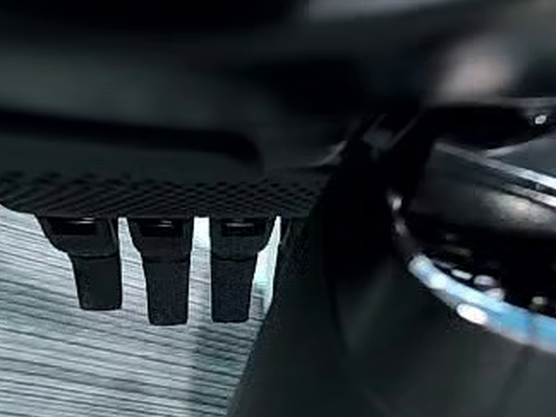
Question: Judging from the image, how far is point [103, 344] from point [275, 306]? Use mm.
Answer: 481

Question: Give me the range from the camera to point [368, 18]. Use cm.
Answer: 5.1

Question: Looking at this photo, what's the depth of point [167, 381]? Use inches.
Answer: 21.1

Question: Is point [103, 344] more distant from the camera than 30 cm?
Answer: yes

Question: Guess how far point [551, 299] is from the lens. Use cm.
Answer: 6.8

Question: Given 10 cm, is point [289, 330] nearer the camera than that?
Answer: yes

